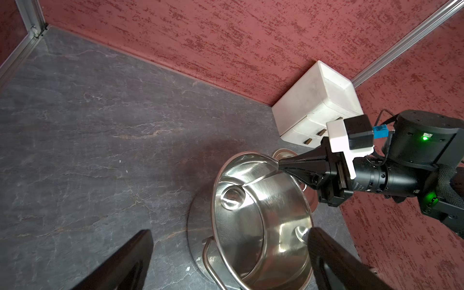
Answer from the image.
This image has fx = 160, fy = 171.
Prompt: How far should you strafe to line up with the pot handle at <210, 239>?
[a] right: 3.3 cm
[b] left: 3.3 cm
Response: [b] left: 3.3 cm

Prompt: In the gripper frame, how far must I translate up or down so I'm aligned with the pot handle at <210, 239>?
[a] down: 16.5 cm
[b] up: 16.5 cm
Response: [a] down: 16.5 cm

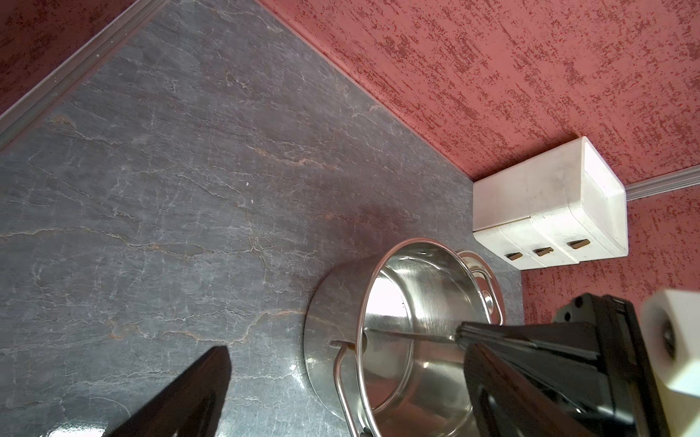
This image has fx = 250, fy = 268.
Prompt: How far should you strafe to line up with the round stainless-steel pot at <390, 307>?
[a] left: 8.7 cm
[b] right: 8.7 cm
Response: [b] right: 8.7 cm

